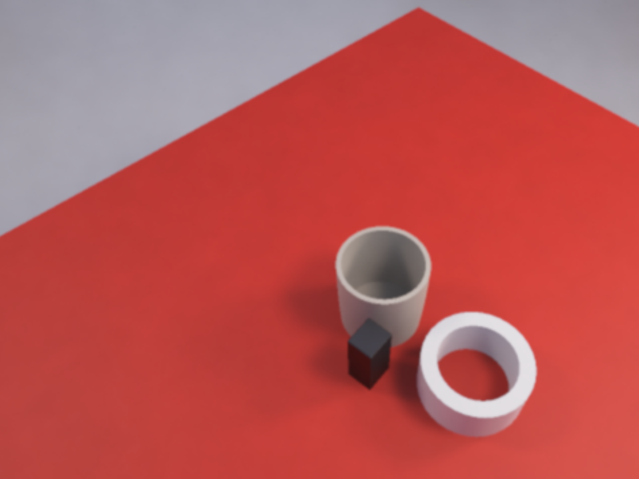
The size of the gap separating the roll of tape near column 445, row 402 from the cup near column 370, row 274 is 2.2 centimeters.
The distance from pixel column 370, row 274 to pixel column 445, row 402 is 17.1 centimeters.
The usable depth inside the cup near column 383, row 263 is 8.7 centimeters.
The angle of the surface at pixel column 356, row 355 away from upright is 1°.
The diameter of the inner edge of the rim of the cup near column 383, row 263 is 8.0 centimeters.
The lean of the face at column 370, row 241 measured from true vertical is 0°.
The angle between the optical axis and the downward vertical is 38°.
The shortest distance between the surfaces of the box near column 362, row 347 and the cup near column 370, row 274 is 0.4 centimeters.
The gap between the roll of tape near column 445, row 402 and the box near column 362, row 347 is 2.9 centimeters.
